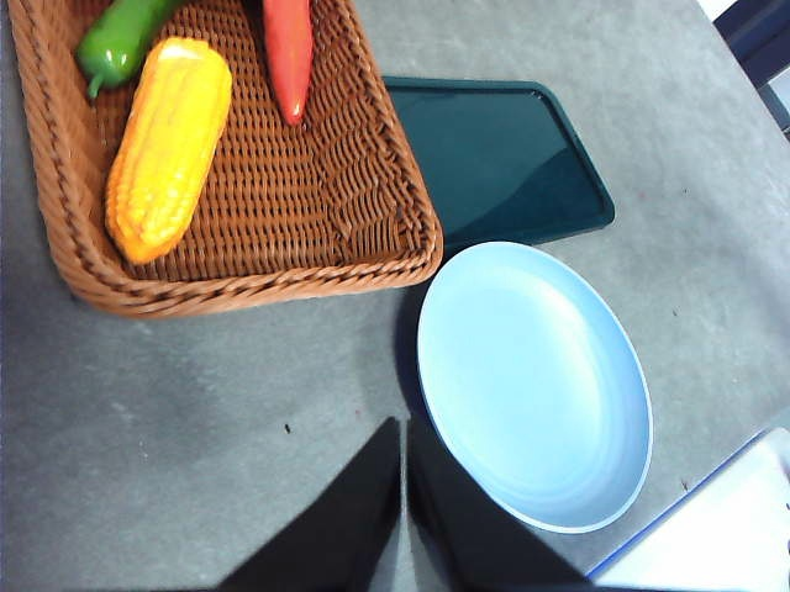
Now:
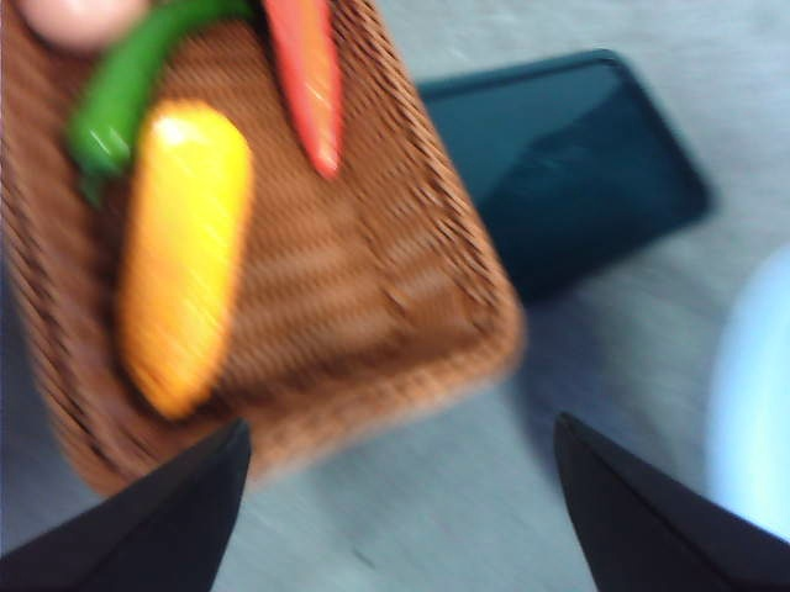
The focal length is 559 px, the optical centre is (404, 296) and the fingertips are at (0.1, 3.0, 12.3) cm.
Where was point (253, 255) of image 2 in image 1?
[226, 176]
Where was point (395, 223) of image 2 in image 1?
[347, 167]
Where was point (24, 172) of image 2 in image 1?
[53, 60]
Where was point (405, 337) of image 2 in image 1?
[346, 260]
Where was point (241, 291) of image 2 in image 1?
[212, 201]
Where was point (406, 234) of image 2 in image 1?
[355, 175]
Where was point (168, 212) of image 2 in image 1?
[160, 104]
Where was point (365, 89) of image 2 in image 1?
[335, 59]
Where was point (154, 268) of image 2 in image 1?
[143, 146]
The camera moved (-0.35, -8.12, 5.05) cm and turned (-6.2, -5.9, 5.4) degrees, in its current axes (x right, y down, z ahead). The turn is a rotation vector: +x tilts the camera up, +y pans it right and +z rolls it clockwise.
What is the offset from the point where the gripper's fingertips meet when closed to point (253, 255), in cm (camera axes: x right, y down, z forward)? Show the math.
Same point in image 1: (226, 176)
Lens distortion: small
Without the rotation = (226, 176) rotated by (6.2, 5.9, -5.4) degrees = (270, 130)
Disparity in y = 130 - 255 = -125 px
Pixels from centre = 130 - 296 = -166 px
Depth = (focal length · move down - pixels from centre · move ahead) / disparity = (559 · (-8.12) - (-166) · 5.05) / (-125) = (-4539.08 - (-838.3)) / (-125) = -3700.78 / (-125) = 29.6 cm
Right of the camera = (x - centre x) · depth / focal length = (253 - 404) · 29.6 / 559 = -8.0 cm
Down from the camera = (y - centre y) · depth / focal length = (255 - 296) · 29.6 / 559 = -2.2 cm
From the fingertips = (right, down, depth) - fingertips = (-8.0, -2.2, 29.6) - (0.1, 3.0, 12.3) = (-8.1, -5.2, 17.3) cm
If I closed now, would that point be between the fingertips? no
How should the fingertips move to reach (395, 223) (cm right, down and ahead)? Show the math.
Same point in image 1: (347, 167)
Lens distortion: small
Without the rotation = (347, 167) rotated by (6.2, 5.9, -5.4) degrees = (389, 106)
Disparity in y = 106 - 223 = -117 px
Pixels from centre = 106 - 296 = -190 px
Depth = (focal length · move down - pixels from centre · move ahead) / disparity = (559 · (-8.12) - (-190) · 5.05) / (-117) = (-4539.08 - (-959.5)) / (-117) = -3579.58 / (-117) = 30.6 cm
Right of the camera = (x - centre x) · depth / focal length = (395 - 404) · 30.6 / 559 = -0.5 cm
Down from the camera = (y - centre y) · depth / focal length = (223 - 296) · 30.6 / 559 = -4.0 cm
From the fingertips = (right, down, depth) - fingertips = (-0.5, -4.0, 30.6) - (0.1, 3.0, 12.3) = (-0.6, -7.0, 18.3) cm
If I closed now, would that point be between the fingertips? no
